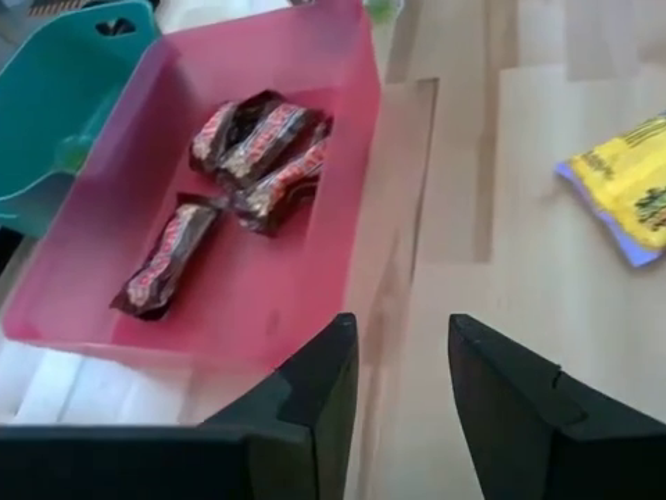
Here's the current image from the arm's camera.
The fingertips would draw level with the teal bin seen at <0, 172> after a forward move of 0.28 meters.
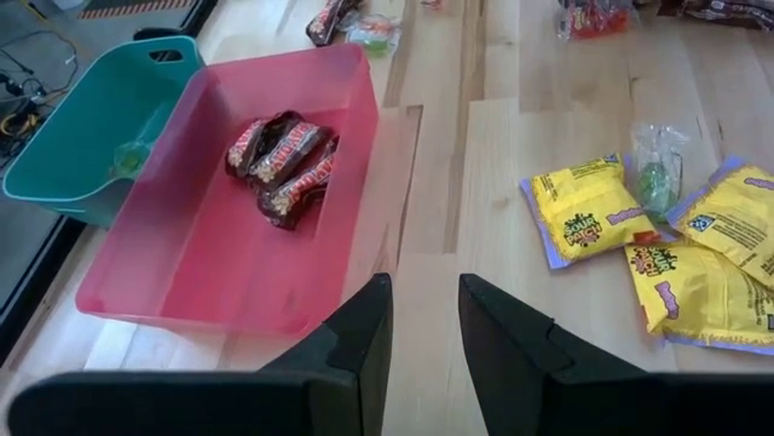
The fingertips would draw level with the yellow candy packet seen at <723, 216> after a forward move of 0.13 meters.
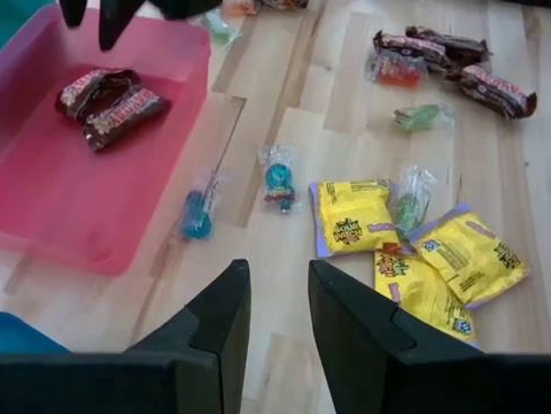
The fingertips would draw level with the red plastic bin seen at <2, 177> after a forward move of 0.25 meters.
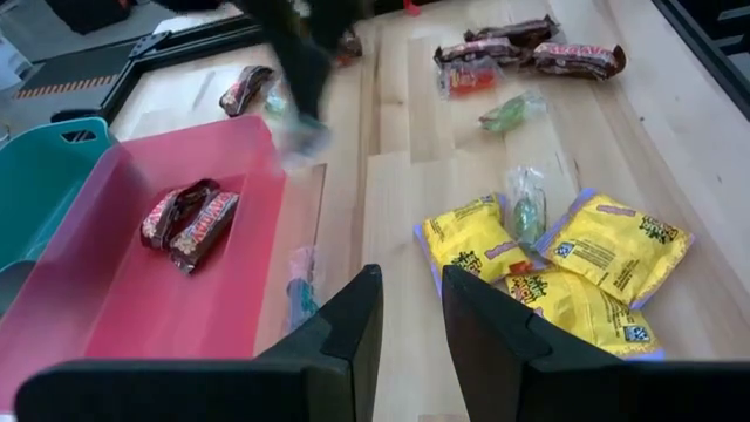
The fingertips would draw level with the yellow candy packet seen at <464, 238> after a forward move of 0.17 meters.
